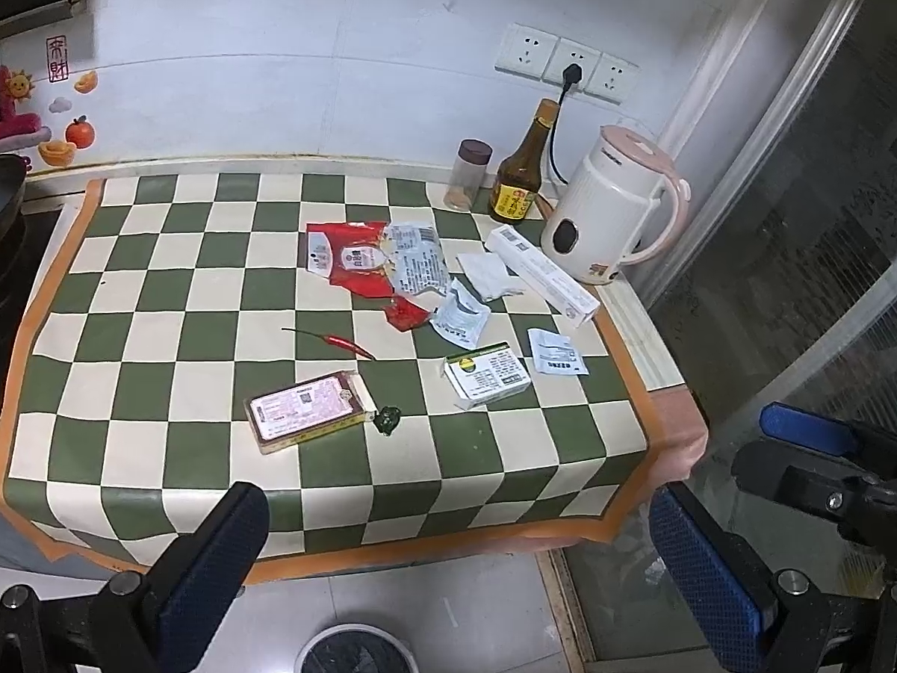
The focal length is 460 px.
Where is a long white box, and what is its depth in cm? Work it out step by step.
Location: (541, 273)
Endpoints: (491, 230), (590, 318)
Apparent size = sqrt((590 - 491)**2 + (318 - 230)**2) = 132 px
Real size ~ 16.0 cm
Depth = focal length * real size / apparent size = 460 * 16.0 / 132 = 55.8 cm
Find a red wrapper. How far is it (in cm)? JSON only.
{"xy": [347, 262], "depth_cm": 48.4}
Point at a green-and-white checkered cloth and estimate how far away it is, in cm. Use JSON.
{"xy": [172, 322], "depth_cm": 38.3}
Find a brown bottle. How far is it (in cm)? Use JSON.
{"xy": [523, 169], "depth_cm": 53.6}
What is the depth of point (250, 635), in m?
0.81
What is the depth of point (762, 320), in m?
0.53
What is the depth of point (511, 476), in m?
0.39
